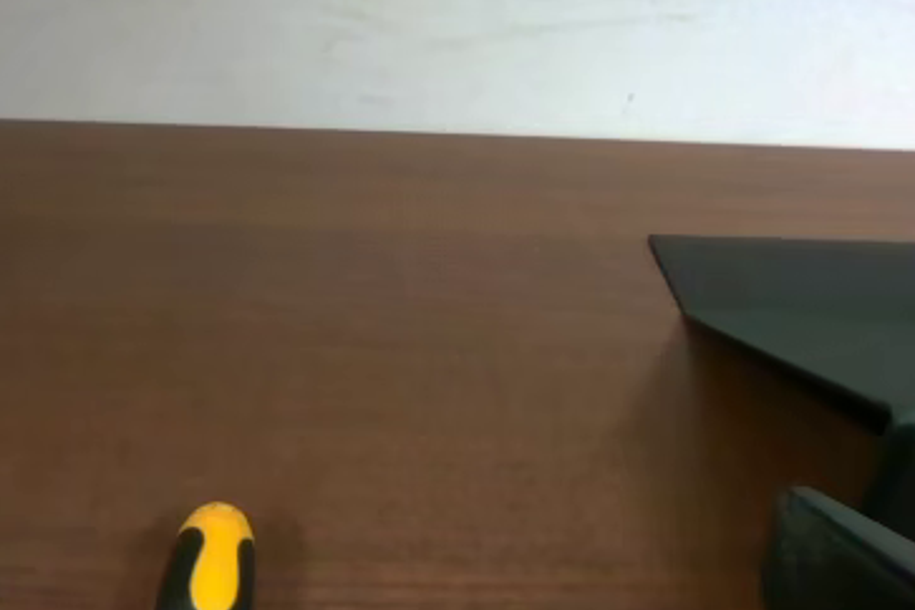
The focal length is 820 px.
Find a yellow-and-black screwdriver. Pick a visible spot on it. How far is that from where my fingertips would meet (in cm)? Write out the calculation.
Where the fingertips would meet: at (372, 536), depth ≈ 9.5 cm
Yellow-and-black screwdriver: at (207, 586), depth ≈ 24.8 cm
Ahead = object depth − fingertip depth = 24.8 − 9.5 = 15.3 cm
Right of the fingertips ≈ -5.2 cm
Down from the fingertips ≈ 7.0 cm
Distance = √(ahead² + right² + down²) = √(15.3² + (-5.2)² + 7.0²) = 17.6 cm
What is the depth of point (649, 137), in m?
0.620
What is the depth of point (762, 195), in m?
0.546
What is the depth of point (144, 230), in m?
0.494
